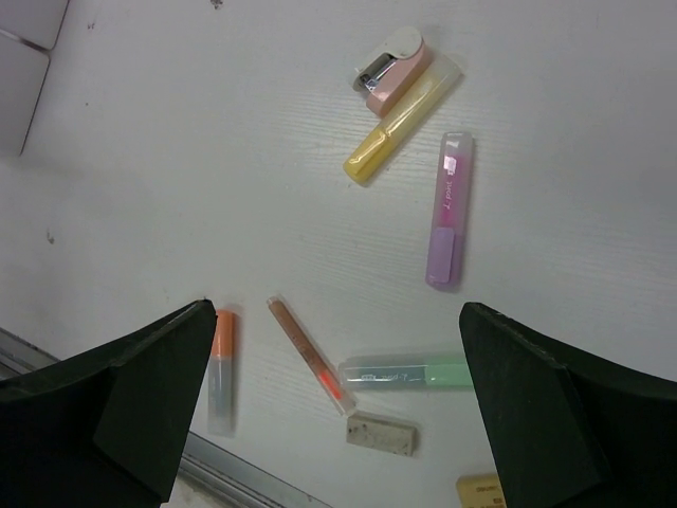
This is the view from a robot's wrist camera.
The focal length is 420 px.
Tell which is farther away: the point at 562,17 or the point at 311,479. Answer: The point at 311,479.
camera distance: the point at 540,214 less than the point at 303,382? True or false? Answer: True.
Using depth, how far is the point at 140,464 from the point at 485,486, in millimeters? Answer: About 273 millimeters.
Work out how far the point at 468,137 is from the camera's viewpoint. Report lengths in millimeters. Answer: About 308 millimeters.
Find the distance between the point at 485,486 and the camera. Report lengths in millimeters. Answer: About 291 millimeters.
In this photo, does the point at 140,464 lie less than 38 millimeters from the point the shot was taken from? True or false? Answer: False.
